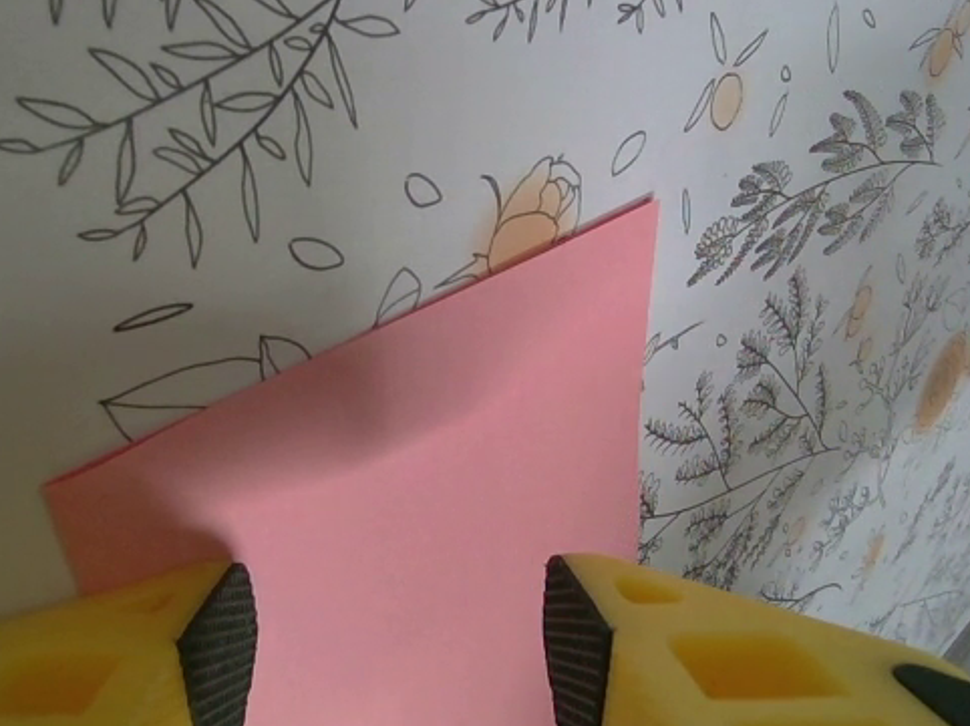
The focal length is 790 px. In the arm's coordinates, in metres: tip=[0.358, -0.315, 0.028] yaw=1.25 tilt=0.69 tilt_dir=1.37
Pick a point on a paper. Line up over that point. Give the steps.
Paper: at (413, 465)
Where the gripper would land: (339, 543)
Gap right in the image ≈ 0.012 m
Gap up in the image ≈ 0.007 m
Image right, in the arm's axes = (cos(yaw), sin(yaw)) = (cos(1.25), sin(1.25)) = (0.315, 0.949)
Image up, in the arm's axes = (-sin(yaw), cos(yaw)) = (-0.949, 0.315)
Move = gap right · image right + gap up · image up = 0.012 · (0.315, 0.949) + 0.007 · (-0.949, 0.315) = (-0.003, 0.014) m
Goal = tip + move = (0.358, -0.315) + (-0.003, 0.014) = (0.355, -0.301) m
Distance to move = √((-0.003)² + 0.014²) = 0.014 m
Lined up before the move (within 0.02 m)? 0.014 < 0.02, so yes
